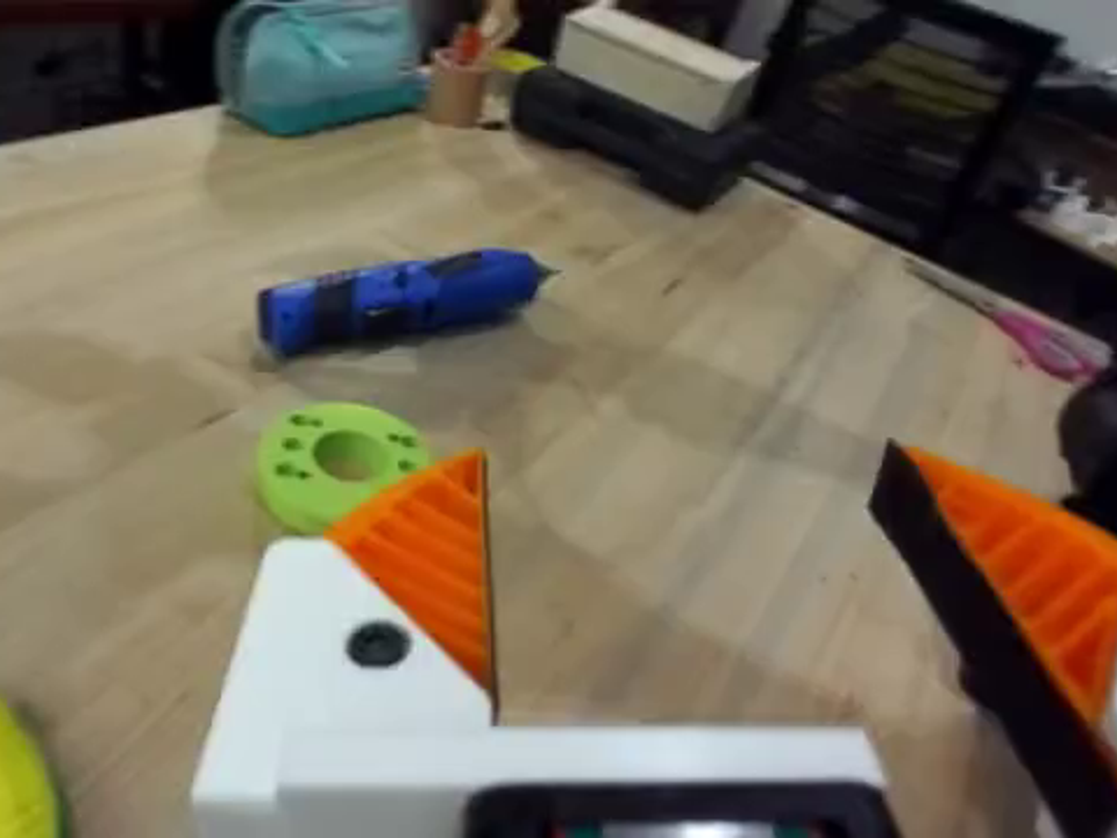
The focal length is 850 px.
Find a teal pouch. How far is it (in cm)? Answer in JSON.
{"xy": [317, 57], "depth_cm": 74.9}
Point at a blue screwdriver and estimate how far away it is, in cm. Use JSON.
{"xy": [385, 301], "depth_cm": 52.1}
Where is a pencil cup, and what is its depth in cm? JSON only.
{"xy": [457, 82], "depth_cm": 84.8}
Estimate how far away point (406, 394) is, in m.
0.509
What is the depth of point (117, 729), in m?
0.315
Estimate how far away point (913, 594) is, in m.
0.478
